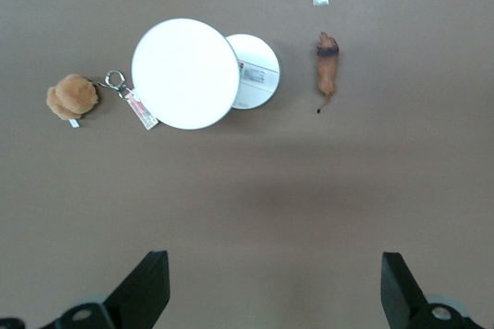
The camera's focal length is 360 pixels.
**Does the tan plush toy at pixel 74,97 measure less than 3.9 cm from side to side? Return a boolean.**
false

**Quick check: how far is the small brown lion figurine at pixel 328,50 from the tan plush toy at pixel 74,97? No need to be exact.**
approximately 41 cm

